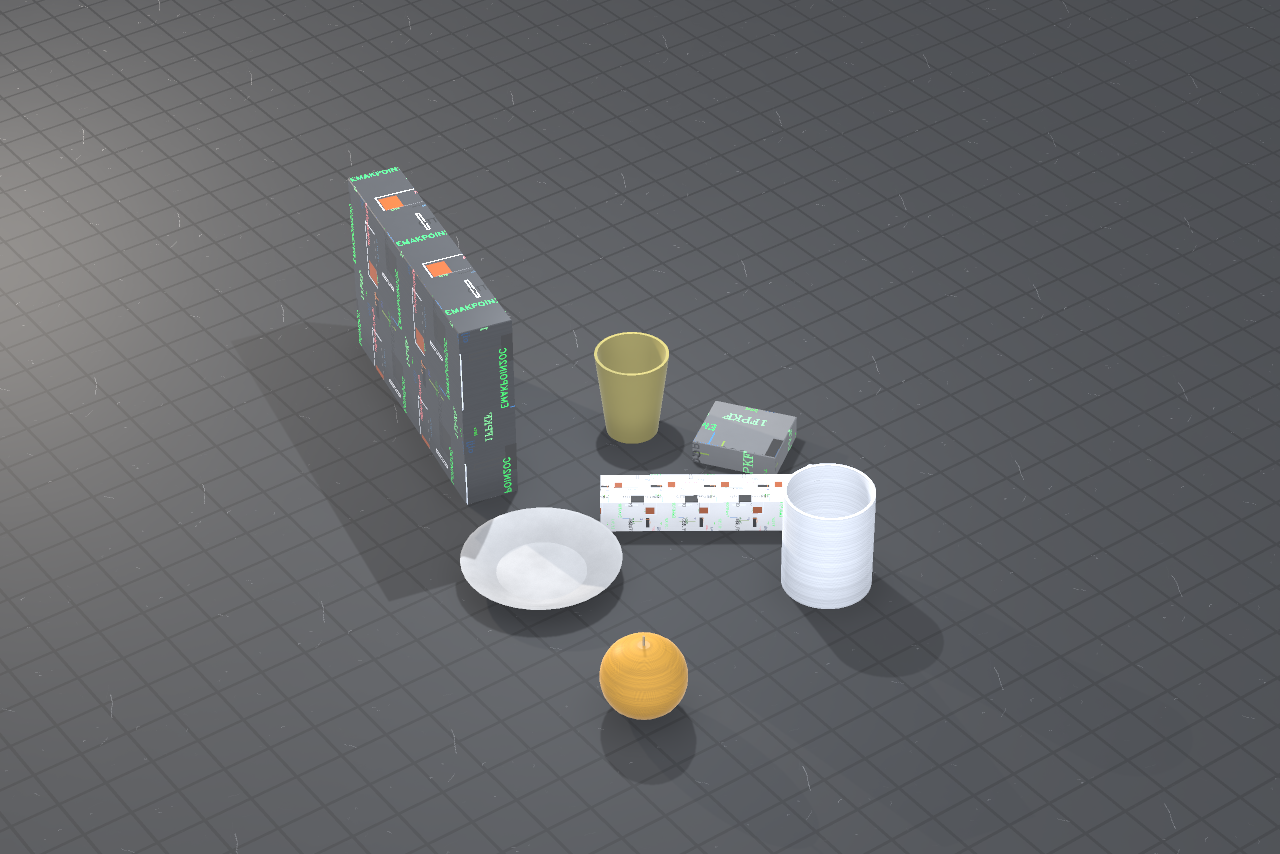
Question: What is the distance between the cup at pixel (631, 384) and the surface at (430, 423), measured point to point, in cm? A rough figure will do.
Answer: about 21cm

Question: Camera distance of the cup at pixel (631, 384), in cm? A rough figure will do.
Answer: about 316cm

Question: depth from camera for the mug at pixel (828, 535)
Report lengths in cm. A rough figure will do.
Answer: about 295cm

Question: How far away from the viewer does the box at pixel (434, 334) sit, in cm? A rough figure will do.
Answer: about 309cm

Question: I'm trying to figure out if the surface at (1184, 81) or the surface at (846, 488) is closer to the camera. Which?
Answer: the surface at (846, 488)

